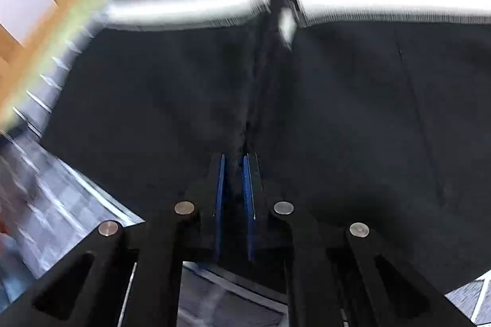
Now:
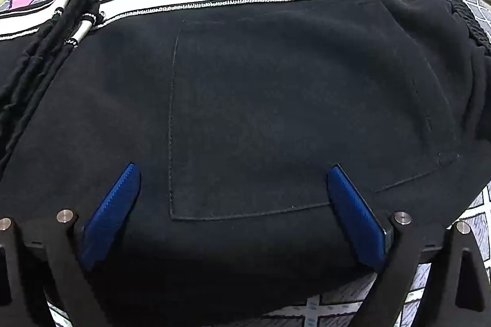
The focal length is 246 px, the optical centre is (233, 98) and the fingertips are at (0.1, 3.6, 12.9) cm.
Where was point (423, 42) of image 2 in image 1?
out of view
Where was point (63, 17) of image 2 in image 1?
[272, 15]
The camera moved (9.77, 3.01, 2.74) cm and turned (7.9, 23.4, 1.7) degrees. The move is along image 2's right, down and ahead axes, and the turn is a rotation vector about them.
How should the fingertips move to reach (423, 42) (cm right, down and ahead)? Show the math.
In image 1: out of view, so can't triangulate
Depth ≈ 13.6 cm
Right of the camera ≈ 13.8 cm
Down from the camera ≈ -4.1 cm
From the fingertips = (right, down, depth) - fingertips = (13.8, -4.1, 13.6) - (0.1, 3.6, 12.9) = (13.7, -7.7, 0.7) cm
Between the fingers? no
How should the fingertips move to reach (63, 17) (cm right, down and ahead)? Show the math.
In image 1: (272, 15)
Lens distortion: too large to triangulate
Depth ≈ 16.3 cm
Right of the camera ≈ -14.4 cm
Down from the camera ≈ -6.9 cm
From the fingertips = (right, down, depth) - fingertips = (-14.4, -6.9, 16.3) - (0.1, 3.6, 12.9) = (-14.5, -10.5, 3.4) cm
Between the fingers? no
